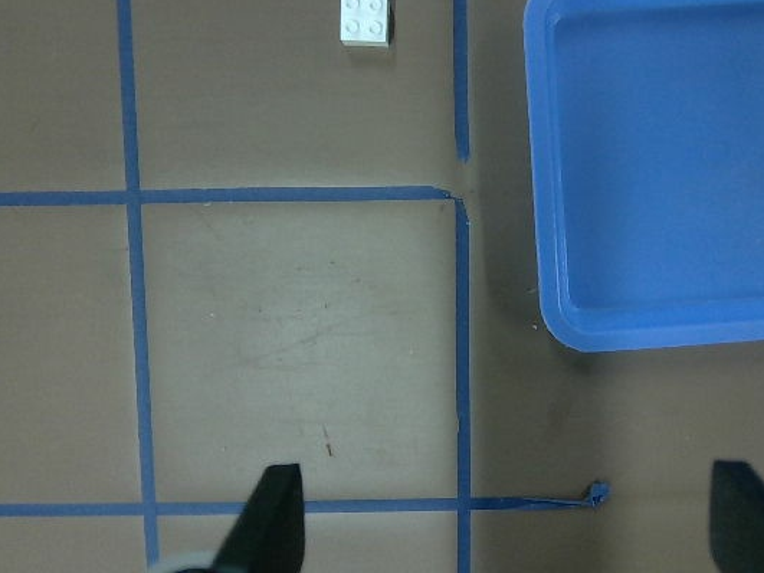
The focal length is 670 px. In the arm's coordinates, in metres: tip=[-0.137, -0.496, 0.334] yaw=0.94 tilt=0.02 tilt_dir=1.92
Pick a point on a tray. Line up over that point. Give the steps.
Tray: pixel (541, 170)
Where the gripper would land: (469, 267)
Error right in the picture: about 0.049 m
Error up in the picture: about 0.072 m
Picture right, in the arm's axes = (cos(yaw), sin(yaw)) = (cos(0.94), sin(0.94)) = (0.590, 0.808)
Picture up, in the arm's axes = (-sin(yaw), cos(yaw)) = (-0.808, 0.590)
Move = error right * picture right + error up * picture up = 0.049 * (0.590, 0.808) + 0.072 * (-0.808, 0.590) = (-0.029, 0.082) m
Goal = tip + move = (-0.137, -0.496) + (-0.029, 0.082) = (-0.166, -0.414) m
Length of the move = sqrt((-0.029)^2 + 0.082^2) = 0.087 m
Lined up before moving (within 0.02 m)? 0.087 >= 0.02, so no
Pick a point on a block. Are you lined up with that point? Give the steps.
Block: pixel (366, 22)
Where the gripper would land: (469, 267)
Error right in the picture: about -0.073 m
Error up in the picture: about 0.178 m
Picture right, in the arm's axes = (cos(yaw), sin(yaw)) = (cos(0.94), sin(0.94)) = (0.590, 0.808)
Picture up, in the arm's axes = (-sin(yaw), cos(yaw)) = (-0.808, 0.590)
Move = error right * picture right + error up * picture up = -0.073 * (0.590, 0.808) + 0.178 * (-0.808, 0.590) = (-0.187, 0.046) m
Goal = tip + move = (-0.137, -0.496) + (-0.187, 0.046) = (-0.324, -0.450) m
Length of the move = sqrt((-0.187)^2 + 0.046^2) = 0.193 m
Lined up (within 0.02 m)? 0.193 >= 0.02, so no
